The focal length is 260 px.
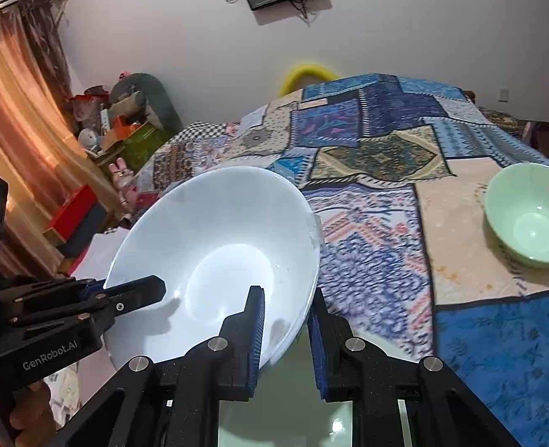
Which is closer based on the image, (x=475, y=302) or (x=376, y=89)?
(x=475, y=302)

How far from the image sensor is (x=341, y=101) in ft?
2.153

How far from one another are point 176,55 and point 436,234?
5.619 feet

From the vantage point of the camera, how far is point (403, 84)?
0.580 metres

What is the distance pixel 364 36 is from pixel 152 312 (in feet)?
4.967

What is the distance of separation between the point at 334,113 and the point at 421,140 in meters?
0.292

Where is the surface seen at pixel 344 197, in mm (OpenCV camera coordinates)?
(92, -35, 331)

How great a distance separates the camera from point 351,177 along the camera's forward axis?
37.6 centimetres

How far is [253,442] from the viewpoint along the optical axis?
6.02 inches

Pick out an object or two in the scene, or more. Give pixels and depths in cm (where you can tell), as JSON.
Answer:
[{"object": "quilt", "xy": [518, 353]}, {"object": "green plate", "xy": [285, 436], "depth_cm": 15.1}]

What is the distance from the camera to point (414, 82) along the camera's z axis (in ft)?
1.910

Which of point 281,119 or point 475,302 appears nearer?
point 475,302

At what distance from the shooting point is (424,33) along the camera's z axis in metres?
0.934

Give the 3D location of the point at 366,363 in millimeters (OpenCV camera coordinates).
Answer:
(27, 41, 64)

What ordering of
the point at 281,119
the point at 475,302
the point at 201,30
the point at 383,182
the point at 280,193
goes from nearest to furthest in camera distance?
the point at 280,193
the point at 475,302
the point at 383,182
the point at 281,119
the point at 201,30

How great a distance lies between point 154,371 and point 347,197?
0.308m

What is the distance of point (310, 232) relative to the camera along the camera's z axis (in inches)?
4.78

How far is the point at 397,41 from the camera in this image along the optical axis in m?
1.026
